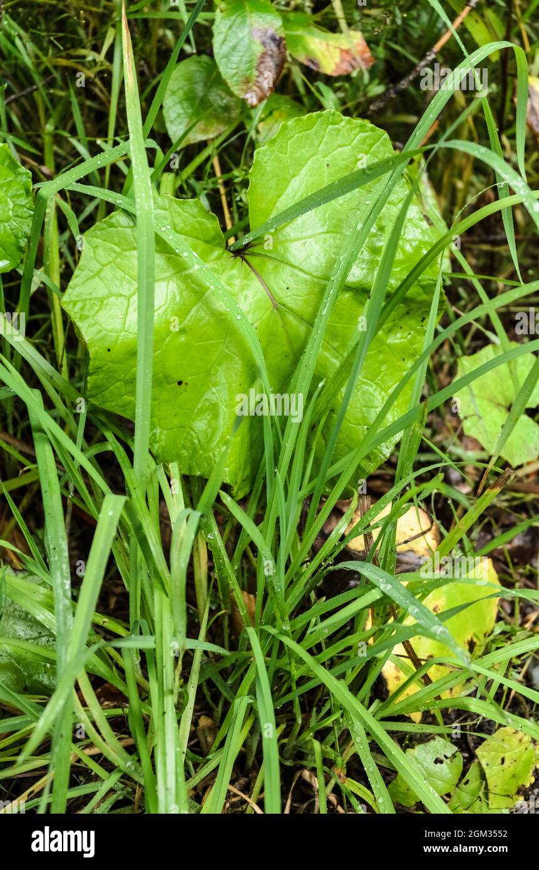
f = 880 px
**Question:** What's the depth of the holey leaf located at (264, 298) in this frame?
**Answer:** 38.4 cm

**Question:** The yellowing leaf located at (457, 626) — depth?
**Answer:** 42.1 cm

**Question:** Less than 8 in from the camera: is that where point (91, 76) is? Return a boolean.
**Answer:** false

